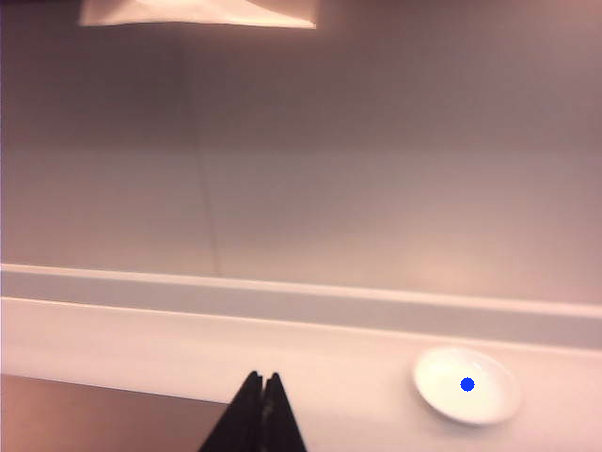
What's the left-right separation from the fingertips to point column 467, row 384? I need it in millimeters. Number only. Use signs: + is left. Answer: -176
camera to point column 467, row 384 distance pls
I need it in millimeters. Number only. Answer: 460
